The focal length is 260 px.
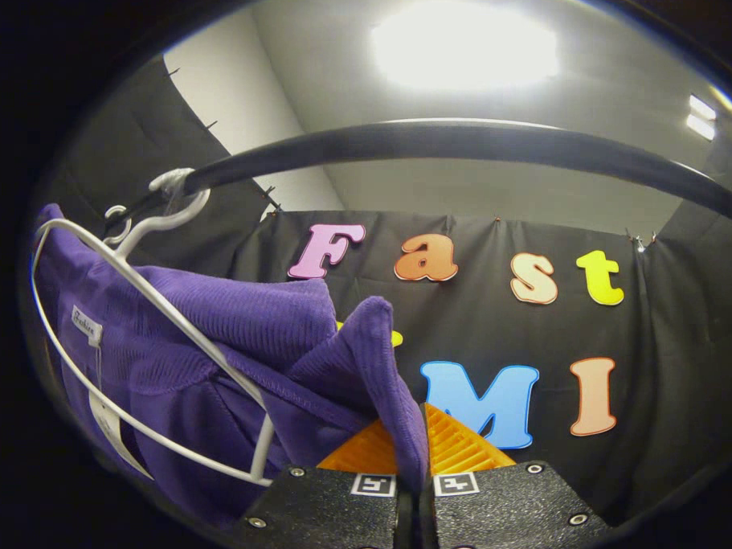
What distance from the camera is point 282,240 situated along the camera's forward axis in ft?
3.764

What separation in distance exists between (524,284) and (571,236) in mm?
387

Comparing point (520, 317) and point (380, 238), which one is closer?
point (520, 317)

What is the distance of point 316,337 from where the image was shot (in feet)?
0.457

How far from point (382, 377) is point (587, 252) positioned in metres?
1.057

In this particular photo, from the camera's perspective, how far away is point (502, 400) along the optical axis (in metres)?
0.544

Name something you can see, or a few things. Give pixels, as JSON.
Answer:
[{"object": "rail", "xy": [477, 143]}]

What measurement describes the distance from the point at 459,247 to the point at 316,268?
21.86 inches

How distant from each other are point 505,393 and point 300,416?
652mm

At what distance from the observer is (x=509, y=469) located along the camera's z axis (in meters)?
0.057

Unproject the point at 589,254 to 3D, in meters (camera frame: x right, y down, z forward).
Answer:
(0.849, -0.102, 0.717)

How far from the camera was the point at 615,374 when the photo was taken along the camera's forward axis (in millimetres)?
446

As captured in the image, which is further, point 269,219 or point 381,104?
point 381,104

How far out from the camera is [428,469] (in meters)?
0.074

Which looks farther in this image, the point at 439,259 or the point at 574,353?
the point at 439,259

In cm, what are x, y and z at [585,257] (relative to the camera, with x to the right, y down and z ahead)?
(81.8, -8.5, 71.4)

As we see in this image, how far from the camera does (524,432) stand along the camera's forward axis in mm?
471

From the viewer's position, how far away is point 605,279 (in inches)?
25.01
